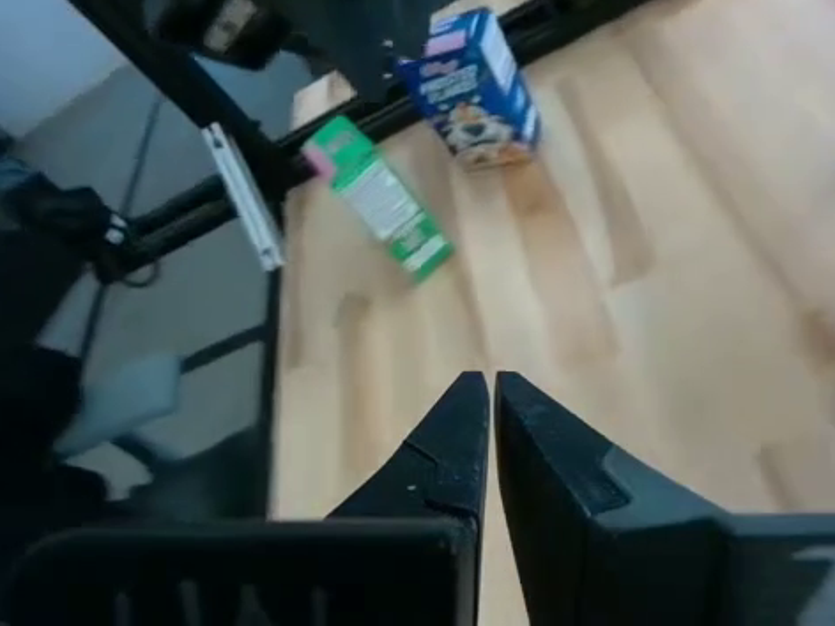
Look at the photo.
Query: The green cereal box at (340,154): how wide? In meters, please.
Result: 0.037 m.
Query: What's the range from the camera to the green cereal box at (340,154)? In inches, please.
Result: 15.7 in.
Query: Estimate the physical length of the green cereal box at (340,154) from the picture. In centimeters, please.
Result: 13.7 cm.
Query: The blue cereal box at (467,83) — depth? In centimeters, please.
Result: 43.3 cm.
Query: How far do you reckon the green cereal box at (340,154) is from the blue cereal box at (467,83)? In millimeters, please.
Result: 115 mm.
